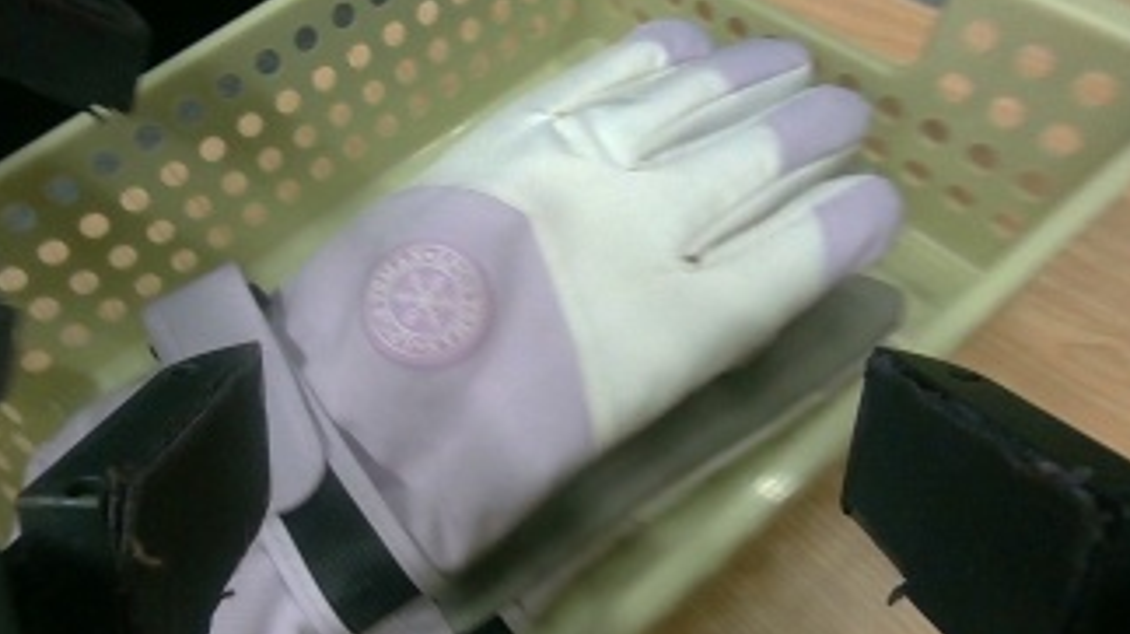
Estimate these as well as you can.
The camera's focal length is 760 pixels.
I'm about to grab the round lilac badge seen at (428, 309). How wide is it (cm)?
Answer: 2.8 centimetres
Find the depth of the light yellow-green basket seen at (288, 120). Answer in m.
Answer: 0.263 metres
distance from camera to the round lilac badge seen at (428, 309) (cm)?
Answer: 17.4 centimetres
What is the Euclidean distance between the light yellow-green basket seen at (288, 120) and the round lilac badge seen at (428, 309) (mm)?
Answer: 126 millimetres
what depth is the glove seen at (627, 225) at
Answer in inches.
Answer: 7.1 inches
